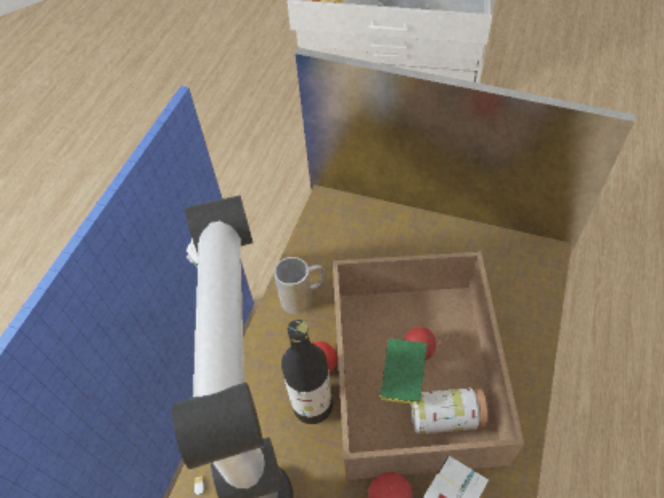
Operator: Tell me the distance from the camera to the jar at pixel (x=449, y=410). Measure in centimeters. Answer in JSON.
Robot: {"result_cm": 103.8}
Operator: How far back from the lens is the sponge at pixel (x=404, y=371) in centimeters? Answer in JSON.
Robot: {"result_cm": 105.0}
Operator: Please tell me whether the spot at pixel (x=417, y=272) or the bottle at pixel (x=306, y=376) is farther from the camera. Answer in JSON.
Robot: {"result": "spot at pixel (x=417, y=272)"}
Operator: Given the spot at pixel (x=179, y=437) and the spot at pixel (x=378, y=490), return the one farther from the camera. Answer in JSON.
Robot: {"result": "spot at pixel (x=378, y=490)"}
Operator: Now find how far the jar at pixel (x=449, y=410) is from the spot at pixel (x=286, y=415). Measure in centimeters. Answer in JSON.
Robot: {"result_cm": 31.0}
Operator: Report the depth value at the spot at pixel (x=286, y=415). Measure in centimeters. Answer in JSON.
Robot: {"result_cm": 113.1}
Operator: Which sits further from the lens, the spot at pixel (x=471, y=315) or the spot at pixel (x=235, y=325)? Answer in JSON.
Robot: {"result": "spot at pixel (x=471, y=315)"}
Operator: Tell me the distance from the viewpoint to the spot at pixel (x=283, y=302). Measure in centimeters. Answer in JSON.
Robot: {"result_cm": 124.4}
